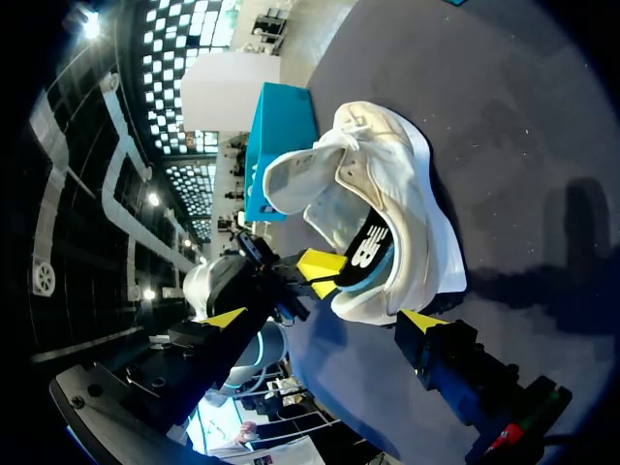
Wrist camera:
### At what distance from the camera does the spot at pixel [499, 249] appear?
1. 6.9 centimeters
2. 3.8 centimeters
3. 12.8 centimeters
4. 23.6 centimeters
3

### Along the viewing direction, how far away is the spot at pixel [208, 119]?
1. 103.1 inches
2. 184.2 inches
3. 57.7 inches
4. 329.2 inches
2

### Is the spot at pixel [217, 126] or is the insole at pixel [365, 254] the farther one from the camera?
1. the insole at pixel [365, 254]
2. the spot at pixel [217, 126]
2

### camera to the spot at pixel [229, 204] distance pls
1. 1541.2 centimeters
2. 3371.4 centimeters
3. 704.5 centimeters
3

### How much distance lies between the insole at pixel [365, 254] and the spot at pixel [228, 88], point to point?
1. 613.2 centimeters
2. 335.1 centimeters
1

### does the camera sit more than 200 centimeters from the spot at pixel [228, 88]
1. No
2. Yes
2

